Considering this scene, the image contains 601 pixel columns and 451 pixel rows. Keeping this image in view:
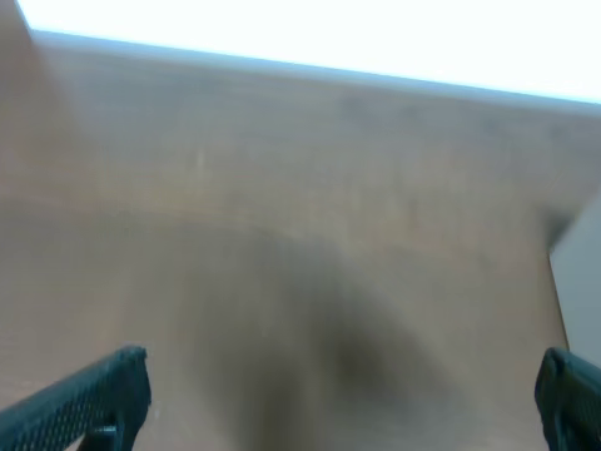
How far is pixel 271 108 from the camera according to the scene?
0.551 meters

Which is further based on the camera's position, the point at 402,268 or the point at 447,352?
the point at 402,268

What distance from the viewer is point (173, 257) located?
1.268ft

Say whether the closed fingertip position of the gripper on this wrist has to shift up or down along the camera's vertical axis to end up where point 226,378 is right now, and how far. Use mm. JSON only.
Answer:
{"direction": "down", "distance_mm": 82}

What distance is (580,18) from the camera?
0.506 meters

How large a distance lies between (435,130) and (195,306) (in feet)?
1.220

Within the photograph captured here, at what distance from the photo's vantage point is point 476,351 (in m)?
0.326

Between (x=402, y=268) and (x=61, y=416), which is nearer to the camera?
(x=61, y=416)

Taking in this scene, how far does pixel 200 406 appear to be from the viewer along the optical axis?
0.299 m

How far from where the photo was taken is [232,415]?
295 millimetres

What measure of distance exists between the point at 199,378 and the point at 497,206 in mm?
350

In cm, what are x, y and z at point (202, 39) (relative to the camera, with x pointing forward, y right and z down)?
(63.3, -14.8, -28.4)

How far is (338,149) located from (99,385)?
440 millimetres

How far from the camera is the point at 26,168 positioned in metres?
0.464

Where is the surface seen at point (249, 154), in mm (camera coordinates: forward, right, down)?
(487, -58, -83)

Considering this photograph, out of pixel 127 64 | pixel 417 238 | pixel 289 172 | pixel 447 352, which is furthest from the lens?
pixel 127 64

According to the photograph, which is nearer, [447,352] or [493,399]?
[493,399]

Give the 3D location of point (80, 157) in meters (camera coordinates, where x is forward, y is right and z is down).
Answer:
(0.479, -0.245, -0.077)

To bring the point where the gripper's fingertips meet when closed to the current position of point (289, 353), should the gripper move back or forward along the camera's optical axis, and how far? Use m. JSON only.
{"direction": "forward", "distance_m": 0.231}

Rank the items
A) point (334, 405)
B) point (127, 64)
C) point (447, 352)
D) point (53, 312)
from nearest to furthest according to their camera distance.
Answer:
point (334, 405)
point (447, 352)
point (53, 312)
point (127, 64)

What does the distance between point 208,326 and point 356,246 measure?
0.509 feet

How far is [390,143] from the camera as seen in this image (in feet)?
1.663

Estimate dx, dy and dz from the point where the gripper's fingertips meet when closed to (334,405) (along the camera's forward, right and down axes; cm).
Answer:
(20.4, 1.8, 9.9)

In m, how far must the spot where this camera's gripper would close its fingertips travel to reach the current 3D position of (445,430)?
0.244

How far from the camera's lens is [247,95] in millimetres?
570

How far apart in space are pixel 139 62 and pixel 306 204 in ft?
1.246

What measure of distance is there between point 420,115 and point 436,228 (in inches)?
8.12
